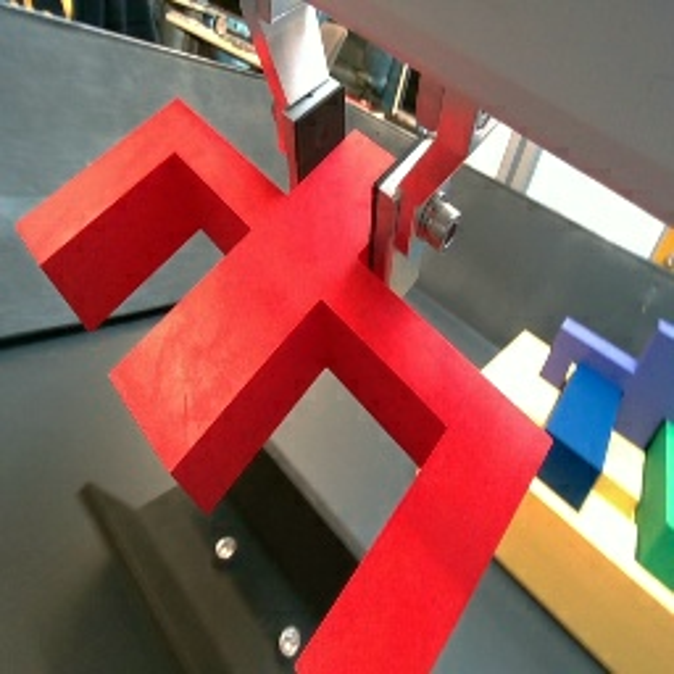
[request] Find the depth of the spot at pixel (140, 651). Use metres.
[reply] Estimated at 0.186 m.
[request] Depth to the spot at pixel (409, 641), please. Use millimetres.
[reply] Looks like 81 mm.
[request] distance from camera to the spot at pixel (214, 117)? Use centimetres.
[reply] Roughly 45.5 cm.
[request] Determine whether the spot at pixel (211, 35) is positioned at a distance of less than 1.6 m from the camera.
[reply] nope
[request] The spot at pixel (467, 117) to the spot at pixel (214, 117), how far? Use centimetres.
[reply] About 42.1 cm, straight-line.
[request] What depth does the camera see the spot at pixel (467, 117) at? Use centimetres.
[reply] It's about 9.4 cm away.
